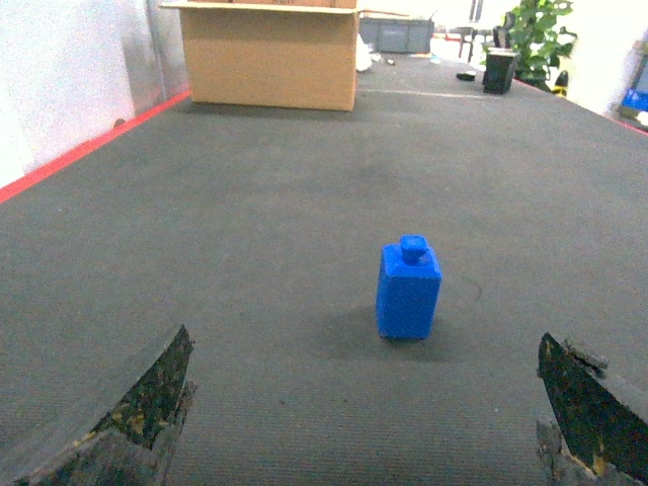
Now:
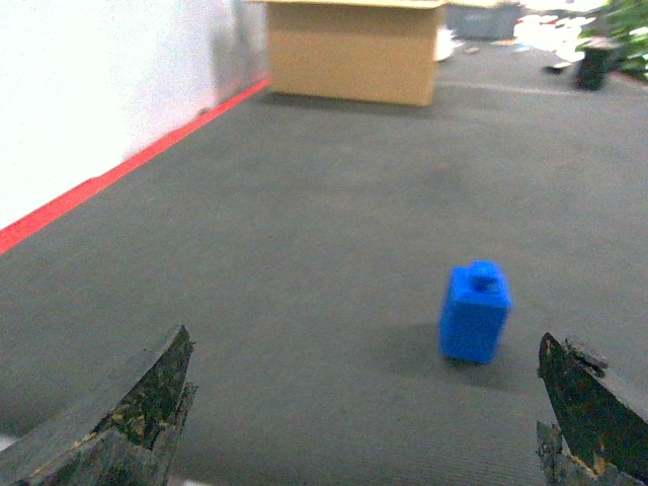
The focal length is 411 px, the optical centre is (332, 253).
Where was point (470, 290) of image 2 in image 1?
[401, 263]
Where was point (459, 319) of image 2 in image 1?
[394, 295]
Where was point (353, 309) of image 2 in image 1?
[289, 300]
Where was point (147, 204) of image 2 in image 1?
[56, 215]
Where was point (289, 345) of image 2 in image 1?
[222, 343]
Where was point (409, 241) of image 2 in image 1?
[341, 232]
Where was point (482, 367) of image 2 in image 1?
[420, 342]
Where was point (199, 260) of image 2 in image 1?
[119, 267]
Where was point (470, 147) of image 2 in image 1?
[394, 145]
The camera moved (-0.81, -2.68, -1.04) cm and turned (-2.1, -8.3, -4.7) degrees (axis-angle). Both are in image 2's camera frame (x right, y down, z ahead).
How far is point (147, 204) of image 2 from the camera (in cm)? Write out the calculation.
In image 1: (56, 215)
Lens distortion: small
With the camera's turn undone = (56, 215) rotated by (2.1, 8.3, 4.7) degrees = (138, 185)
Shift in y = 185 - 204 = -19 px
Pixels from centre = 185 - 253 = -68 px
Depth = (focal length * move down - pixels from centre * move ahead) / shift = (411 * (-2.68) - (-68) * (-1.04)) / (-19) = (-1101.48 - 70.72) / (-19) = -1172.2 / (-19) = 61.7 cm
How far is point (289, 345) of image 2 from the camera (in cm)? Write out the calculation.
In image 1: (222, 343)
Lens distortion: small
With the camera's turn undone = (222, 343) rotated by (2.1, 8.3, 4.7) degrees = (278, 318)
Shift in y = 318 - 345 = -27 px
Pixels from centre = 318 - 253 = 65 px
Depth = (focal length * move down - pixels from centre * move ahead) / shift = (411 * (-2.68) - 65 * (-1.04)) / (-27) = (-1101.48 - (-67.6)) / (-27) = -1033.88 / (-27) = 38.3 cm
